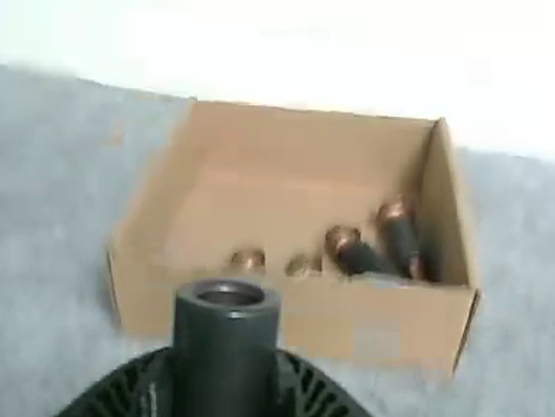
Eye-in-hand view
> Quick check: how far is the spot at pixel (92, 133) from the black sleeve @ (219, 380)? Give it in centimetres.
Close to 37.9 cm.
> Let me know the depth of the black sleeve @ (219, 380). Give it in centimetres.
10.7 cm, roughly.
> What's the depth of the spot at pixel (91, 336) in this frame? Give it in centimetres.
I'd say 29.3 cm.
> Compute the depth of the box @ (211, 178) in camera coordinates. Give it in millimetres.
Looks like 407 mm.
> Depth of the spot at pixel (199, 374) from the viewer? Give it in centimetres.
Roughly 10.8 cm.
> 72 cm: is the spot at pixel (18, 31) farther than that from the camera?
No
